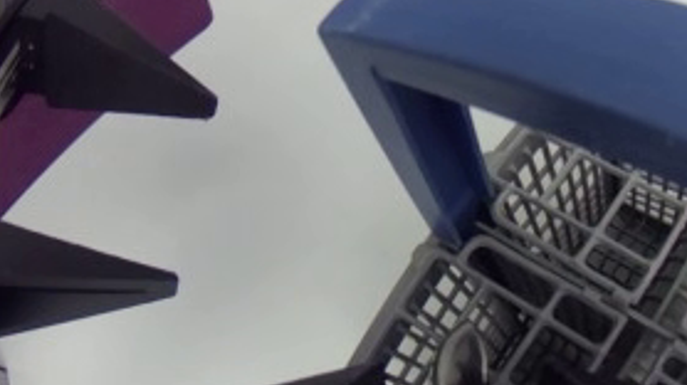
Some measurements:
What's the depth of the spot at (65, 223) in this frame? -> About 45.0 cm from the camera.
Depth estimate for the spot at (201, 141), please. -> Around 40.7 cm.
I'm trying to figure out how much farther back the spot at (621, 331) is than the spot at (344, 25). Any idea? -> It's 4.2 cm farther away.
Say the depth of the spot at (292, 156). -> It's roughly 35.8 cm from the lens.
